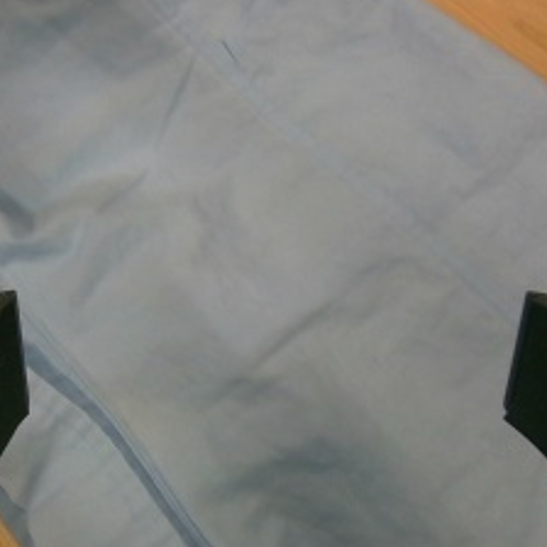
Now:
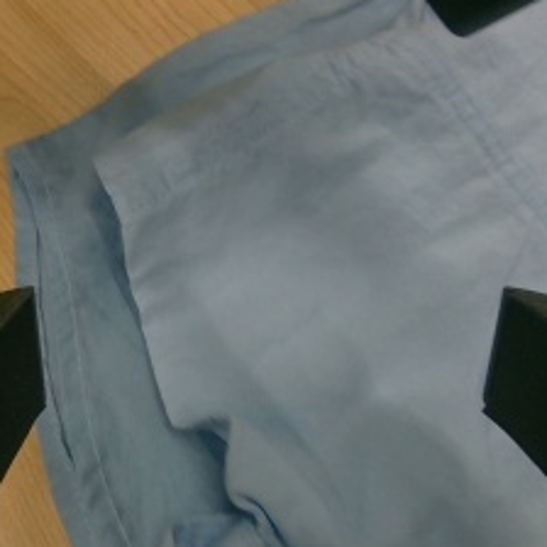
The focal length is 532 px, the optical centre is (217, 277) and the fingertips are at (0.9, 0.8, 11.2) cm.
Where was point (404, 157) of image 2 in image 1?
[98, 17]
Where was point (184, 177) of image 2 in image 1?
out of view
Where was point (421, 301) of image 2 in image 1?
[111, 112]
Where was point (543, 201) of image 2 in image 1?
[200, 40]
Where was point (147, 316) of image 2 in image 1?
out of view
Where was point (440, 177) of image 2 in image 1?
[126, 29]
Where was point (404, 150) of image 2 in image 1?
[98, 12]
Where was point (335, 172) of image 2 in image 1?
[47, 30]
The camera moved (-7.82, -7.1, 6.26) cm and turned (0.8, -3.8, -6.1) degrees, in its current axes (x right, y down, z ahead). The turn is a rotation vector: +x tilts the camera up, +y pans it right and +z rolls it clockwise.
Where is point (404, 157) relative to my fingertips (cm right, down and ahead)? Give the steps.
Match in image 1: (98, 17)
Lens distortion: small
Corrected for the turn = (98, 17) rotated by (-0.8, 3.8, 6.1) degrees = (162, 20)
Shift in x = 162 - 404 = -242 px
Pixels from centre = 162 - 217 = -55 px
Depth = (focal length · move right - pixels from centre · move ahead) / shift = (532 · (-7.82) - (-55) · 6.26) / (-242) = (-4160.24 - (-344.3)) / (-242) = -3815.94 / (-242) = 15.8 cm
Right of the camera = (x - centre x) · depth / focal length = (404 - 217) · 15.8 / 532 = 5.6 cm
Down from the camera = (y - centre y) · depth / focal length = (157 - 277) · 15.8 / 532 = -3.6 cm
From the fingertips = (right, down, depth) - fingertips = (5.6, -3.6, 15.8) - (0.9, 0.8, 11.2) = (4.7, -4.4, 4.6) cm
Between the fingers? no
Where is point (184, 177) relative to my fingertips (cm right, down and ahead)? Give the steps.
Match in image 1: out of view, so can't triangulate
Estimated depth ≈ 16.8 cm
Right of the camera = (x - centre x) · depth / focal length = (184 - 217) · 16.8 / 532 = -1.0 cm
Down from the camera = (y - centre y) · depth / focal length = (177 - 277) · 16.8 / 532 = -3.2 cm
From the fingertips = (right, down, depth) - fingertips = (-1.0, -3.2, 16.8) - (0.9, 0.8, 11.2) = (-1.9, -4.0, 5.6) cm
Between the fingers? no
